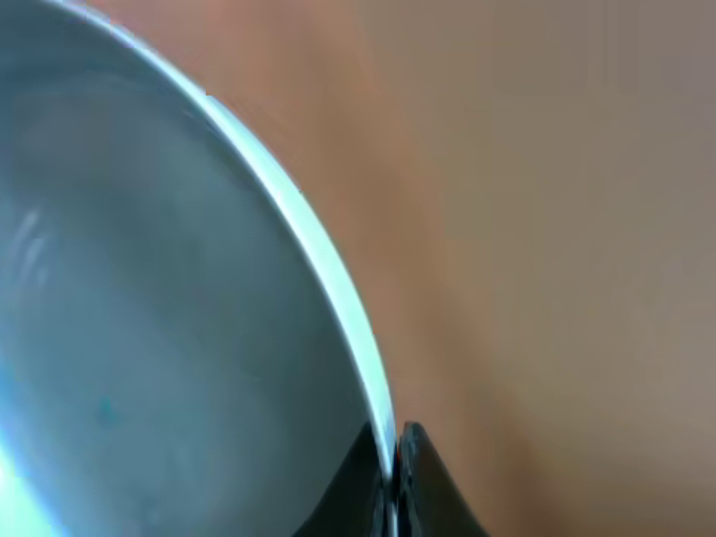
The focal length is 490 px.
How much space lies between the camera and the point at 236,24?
14.66 inches

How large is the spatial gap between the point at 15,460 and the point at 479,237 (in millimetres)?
319

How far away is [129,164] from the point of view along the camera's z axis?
103 millimetres

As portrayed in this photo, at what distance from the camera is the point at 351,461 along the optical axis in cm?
7.5

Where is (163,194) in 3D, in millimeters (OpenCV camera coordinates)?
(-40, -15, 102)

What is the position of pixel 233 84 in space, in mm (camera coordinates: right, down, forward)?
(-93, -138, 369)

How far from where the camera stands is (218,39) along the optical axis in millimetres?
361

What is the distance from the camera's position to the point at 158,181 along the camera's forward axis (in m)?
0.101

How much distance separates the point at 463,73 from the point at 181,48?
20.3 centimetres

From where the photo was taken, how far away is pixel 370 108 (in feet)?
1.307

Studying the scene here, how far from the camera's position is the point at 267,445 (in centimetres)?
11.1

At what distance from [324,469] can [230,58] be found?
0.341 meters

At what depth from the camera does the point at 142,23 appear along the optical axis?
323 millimetres

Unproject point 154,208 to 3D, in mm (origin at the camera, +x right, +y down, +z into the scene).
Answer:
(-42, -13, 104)

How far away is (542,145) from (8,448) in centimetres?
34.5

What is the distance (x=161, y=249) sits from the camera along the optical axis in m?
0.107

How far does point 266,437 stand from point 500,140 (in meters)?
0.314

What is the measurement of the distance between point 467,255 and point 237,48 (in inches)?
9.47
